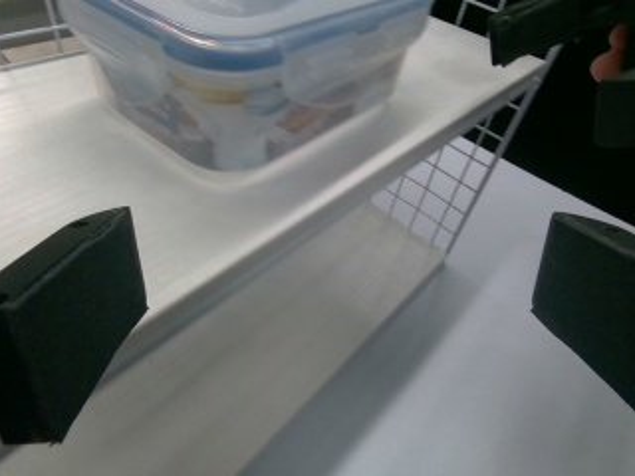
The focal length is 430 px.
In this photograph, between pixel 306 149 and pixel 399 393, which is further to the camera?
pixel 399 393

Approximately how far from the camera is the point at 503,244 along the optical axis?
44.8 centimetres

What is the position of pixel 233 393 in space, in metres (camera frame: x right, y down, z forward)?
(-0.057, 0.105, 0.289)

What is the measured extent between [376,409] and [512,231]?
26.4cm

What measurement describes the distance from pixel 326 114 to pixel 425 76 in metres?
0.10

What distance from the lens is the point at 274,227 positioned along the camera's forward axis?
0.453ft

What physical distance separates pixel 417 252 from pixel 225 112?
0.995 ft

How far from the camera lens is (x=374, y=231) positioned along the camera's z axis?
0.42 meters

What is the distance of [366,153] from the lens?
17.6cm

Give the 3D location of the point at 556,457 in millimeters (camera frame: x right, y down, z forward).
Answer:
(168, 154, 303)

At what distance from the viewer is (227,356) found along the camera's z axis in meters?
0.31

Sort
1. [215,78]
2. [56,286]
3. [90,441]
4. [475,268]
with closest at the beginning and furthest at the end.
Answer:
[56,286] → [215,78] → [90,441] → [475,268]

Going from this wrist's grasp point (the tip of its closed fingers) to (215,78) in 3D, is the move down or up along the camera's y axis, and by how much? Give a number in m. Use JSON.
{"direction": "up", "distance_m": 0.047}

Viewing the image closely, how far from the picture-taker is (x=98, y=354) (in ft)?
0.24

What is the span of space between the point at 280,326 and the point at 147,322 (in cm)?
23.7

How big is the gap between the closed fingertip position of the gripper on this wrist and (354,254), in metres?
0.28

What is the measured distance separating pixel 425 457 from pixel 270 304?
15.5cm

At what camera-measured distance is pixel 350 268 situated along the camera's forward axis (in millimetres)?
379

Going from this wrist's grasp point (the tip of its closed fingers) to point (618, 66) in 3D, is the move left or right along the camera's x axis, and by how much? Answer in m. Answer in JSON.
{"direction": "right", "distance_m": 0.141}

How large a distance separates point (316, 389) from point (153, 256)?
20.6 cm

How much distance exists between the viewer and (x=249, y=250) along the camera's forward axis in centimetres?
13.0

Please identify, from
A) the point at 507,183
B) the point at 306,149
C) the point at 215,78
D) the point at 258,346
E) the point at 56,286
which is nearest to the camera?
the point at 56,286

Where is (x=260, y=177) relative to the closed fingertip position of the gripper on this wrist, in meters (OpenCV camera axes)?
(-0.029, -0.024, 0.046)

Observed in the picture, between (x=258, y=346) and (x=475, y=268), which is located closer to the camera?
(x=258, y=346)

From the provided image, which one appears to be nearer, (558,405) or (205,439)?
(205,439)

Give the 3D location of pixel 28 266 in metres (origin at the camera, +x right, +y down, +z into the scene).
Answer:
(-0.044, 0.004, 0.065)

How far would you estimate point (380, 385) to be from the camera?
323mm
